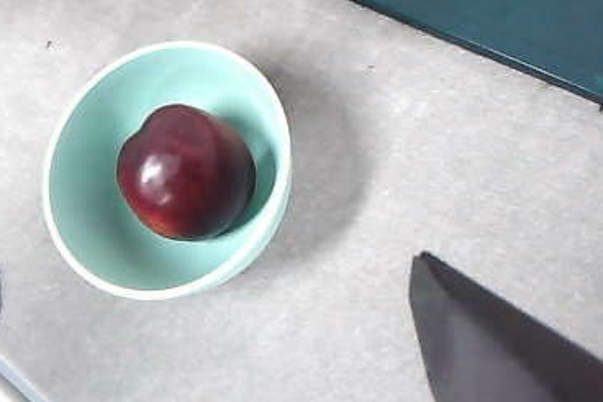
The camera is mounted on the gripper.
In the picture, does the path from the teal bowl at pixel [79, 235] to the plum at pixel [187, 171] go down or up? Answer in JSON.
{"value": "up"}
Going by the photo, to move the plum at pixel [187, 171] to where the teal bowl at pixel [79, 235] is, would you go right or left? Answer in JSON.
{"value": "left"}
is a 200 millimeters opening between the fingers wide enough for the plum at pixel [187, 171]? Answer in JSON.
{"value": true}
